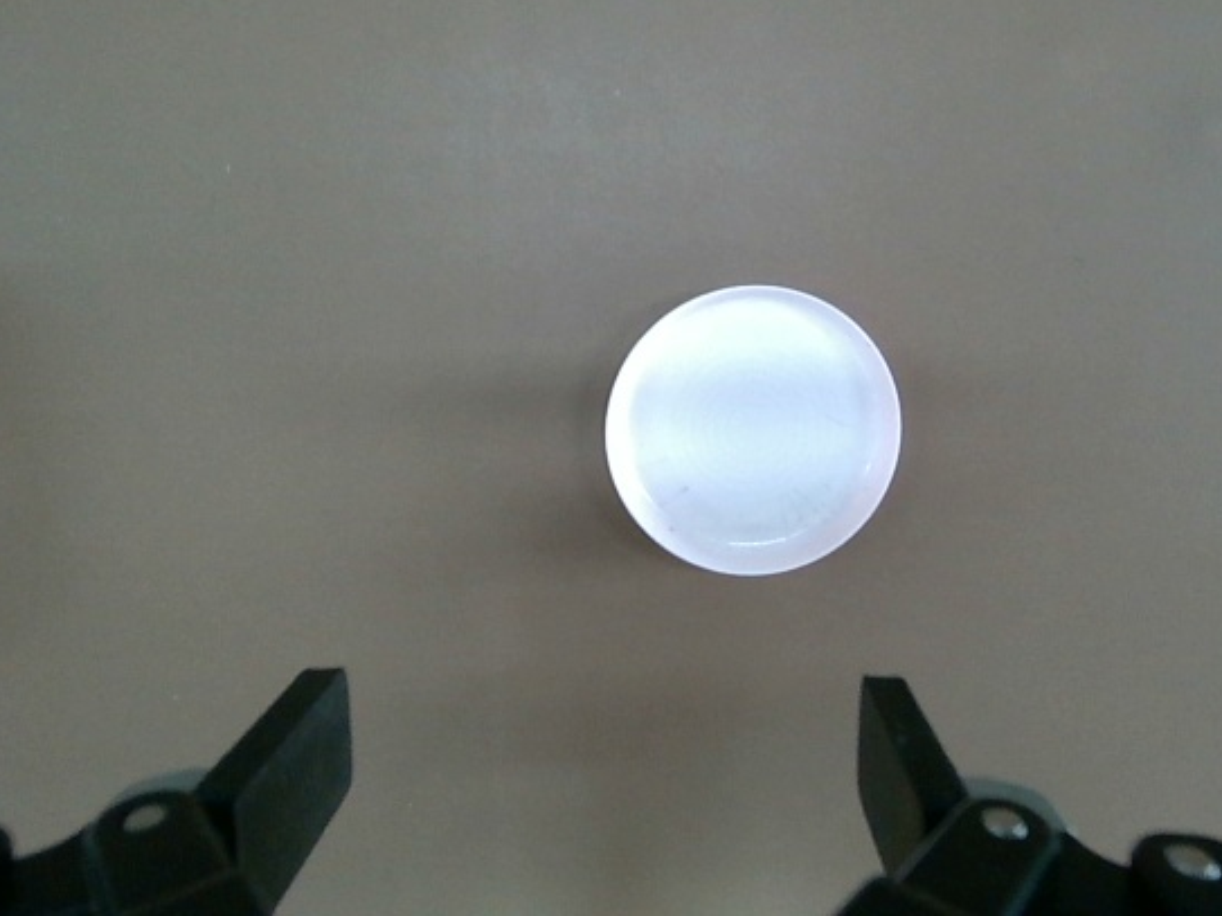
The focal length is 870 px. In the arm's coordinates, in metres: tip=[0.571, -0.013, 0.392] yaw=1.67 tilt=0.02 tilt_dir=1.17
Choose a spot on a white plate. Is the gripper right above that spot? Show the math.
White plate: at (757, 419)
Going straight down, the gripper lands at: (633, 397)
Gap right in the image ≈ 0.079 m
Gap up in the image ≈ -0.017 m
Image right, in the arm's axes = (cos(yaw), sin(yaw)) = (cos(1.67), sin(1.67)) = (-0.099, 0.995)
Image up, in the arm's axes = (-sin(yaw), cos(yaw)) = (-0.995, -0.099)
Move = gap right · image right + gap up · image up = 0.079 · (-0.099, 0.995) + (-0.017) · (-0.995, -0.099) = (0.009, 0.080) m
Goal = tip + move = (0.571, -0.013) + (0.009, 0.080) = (0.580, 0.067) m
Distance to move = √(0.009² + 0.080²) = 0.081 m
Lined up (within 0.02 m)? 0.081 ≥ 0.02, so no
